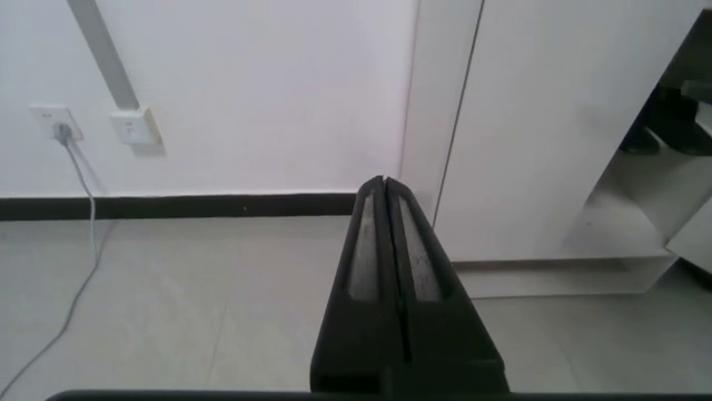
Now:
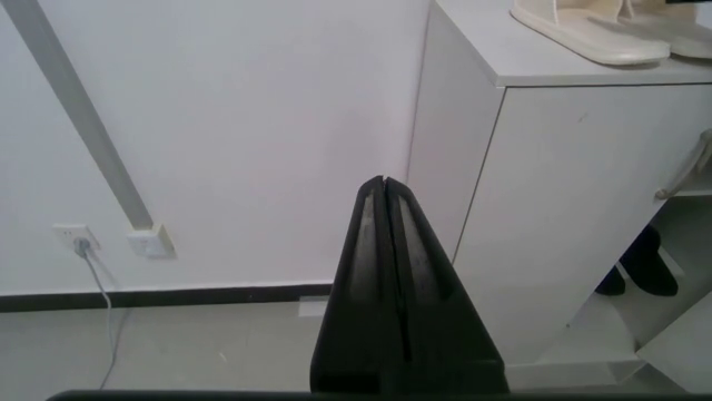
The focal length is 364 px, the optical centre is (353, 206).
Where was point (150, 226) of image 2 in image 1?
[136, 107]
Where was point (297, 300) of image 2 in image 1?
[293, 215]
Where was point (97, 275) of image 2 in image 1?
[82, 174]
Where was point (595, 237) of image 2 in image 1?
[628, 28]
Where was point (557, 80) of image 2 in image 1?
out of view
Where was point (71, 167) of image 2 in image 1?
[49, 24]
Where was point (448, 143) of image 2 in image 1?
out of view
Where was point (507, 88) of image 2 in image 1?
out of view
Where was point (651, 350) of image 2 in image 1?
[684, 236]
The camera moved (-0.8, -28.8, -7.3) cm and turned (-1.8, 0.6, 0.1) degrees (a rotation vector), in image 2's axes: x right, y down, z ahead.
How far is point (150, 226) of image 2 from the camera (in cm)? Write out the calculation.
Match in image 1: (136, 107)
Lens distortion: small
Without the rotation = (136, 107) rotated by (1.8, -0.6, -0.1) degrees = (129, 94)
Disparity in y = 94 - 226 = -132 px
Pixels from centre = 94 - 206 = -112 px
Depth = (focal length * move down - pixels from centre * move ahead) / disparity = (364 * (-28.8) - (-112) * (-7.3)) / (-132) = (-10483.2 - 817.6) / (-132) = -11300.8 / (-132) = 85.6 cm
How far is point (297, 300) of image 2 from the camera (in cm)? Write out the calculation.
Match in image 1: (293, 215)
Lens distortion: small
Without the rotation = (293, 215) rotated by (1.8, -0.6, -0.1) degrees = (289, 204)
Disparity in y = 204 - 300 = -96 px
Pixels from centre = 204 - 206 = -2 px
Depth = (focal length * move down - pixels from centre * move ahead) / disparity = (364 * (-28.8) - (-2) * (-7.3)) / (-96) = (-10483.2 - 14.6) / (-96) = -10497.8 / (-96) = 109.4 cm
